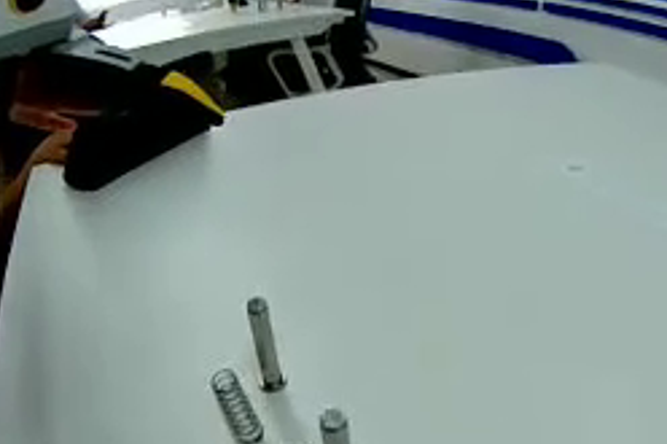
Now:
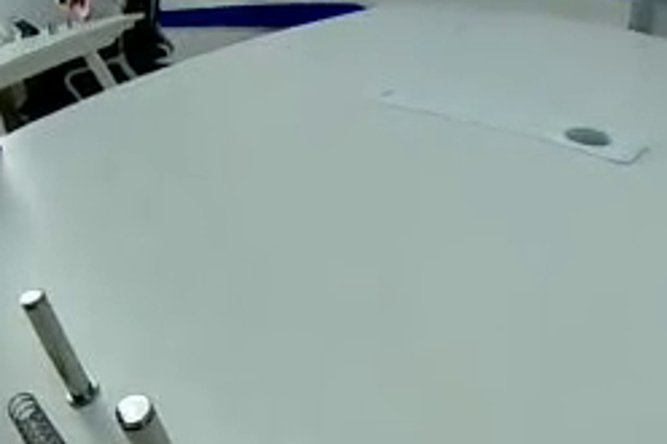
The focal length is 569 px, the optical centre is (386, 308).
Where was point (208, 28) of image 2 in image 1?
[414, 34]
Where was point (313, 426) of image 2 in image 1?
out of view
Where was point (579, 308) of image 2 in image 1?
out of view
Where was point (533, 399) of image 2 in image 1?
out of view
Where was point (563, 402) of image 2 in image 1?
out of view
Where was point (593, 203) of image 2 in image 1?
out of view
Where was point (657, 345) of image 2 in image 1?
out of view
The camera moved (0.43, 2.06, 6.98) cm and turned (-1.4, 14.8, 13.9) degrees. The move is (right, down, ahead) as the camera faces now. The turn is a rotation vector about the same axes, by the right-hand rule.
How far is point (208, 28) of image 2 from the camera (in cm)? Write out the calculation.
In image 1: (414, 34)
Lens distortion: too large to triangulate
Estimated depth: about 359.9 cm
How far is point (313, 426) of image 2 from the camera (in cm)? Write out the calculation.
In image 1: out of view, so can't triangulate
Estimated depth: about 21.6 cm
